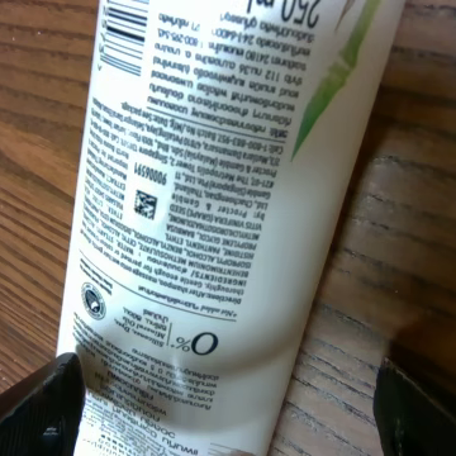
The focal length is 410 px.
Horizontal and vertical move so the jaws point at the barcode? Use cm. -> left: 1.6 / up: 7.1
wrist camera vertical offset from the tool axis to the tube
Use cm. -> up: 6.5
